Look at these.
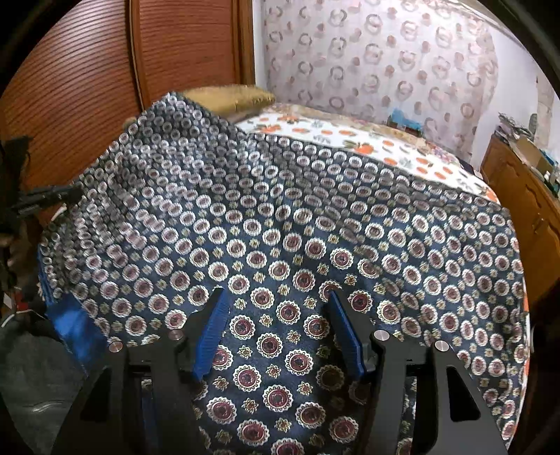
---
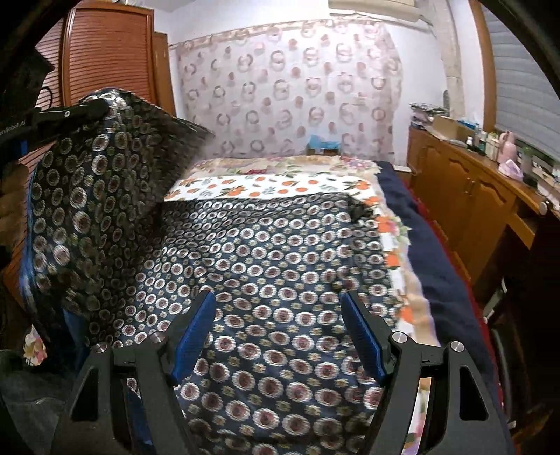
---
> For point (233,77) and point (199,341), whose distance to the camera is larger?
point (233,77)
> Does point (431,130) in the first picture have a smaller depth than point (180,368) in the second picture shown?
no
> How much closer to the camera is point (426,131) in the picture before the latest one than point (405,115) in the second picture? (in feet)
0.7
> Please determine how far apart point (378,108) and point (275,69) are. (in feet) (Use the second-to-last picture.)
3.3
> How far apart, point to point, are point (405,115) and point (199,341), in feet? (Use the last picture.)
7.9
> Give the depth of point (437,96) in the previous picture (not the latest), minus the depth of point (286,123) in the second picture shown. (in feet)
-2.4
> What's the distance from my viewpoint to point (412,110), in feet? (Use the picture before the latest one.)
4.5
